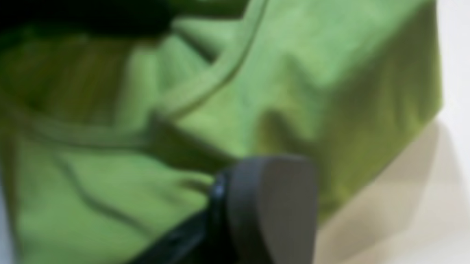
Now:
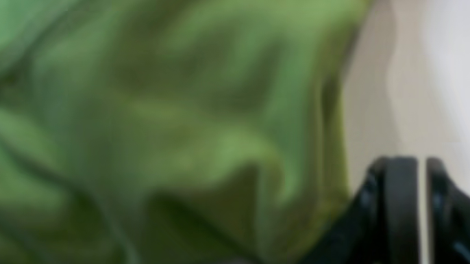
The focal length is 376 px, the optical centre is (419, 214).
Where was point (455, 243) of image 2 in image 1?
on the gripper
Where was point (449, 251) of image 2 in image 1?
on the gripper
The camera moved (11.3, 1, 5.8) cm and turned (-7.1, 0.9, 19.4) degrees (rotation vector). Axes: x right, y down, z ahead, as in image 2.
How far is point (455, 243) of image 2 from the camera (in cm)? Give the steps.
In image 1: it moves with the camera, so can't triangulate
Depth ~ 8.8 cm
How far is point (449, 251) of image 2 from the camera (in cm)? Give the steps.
In image 1: it moves with the camera, so can't triangulate
Depth ~ 9.0 cm
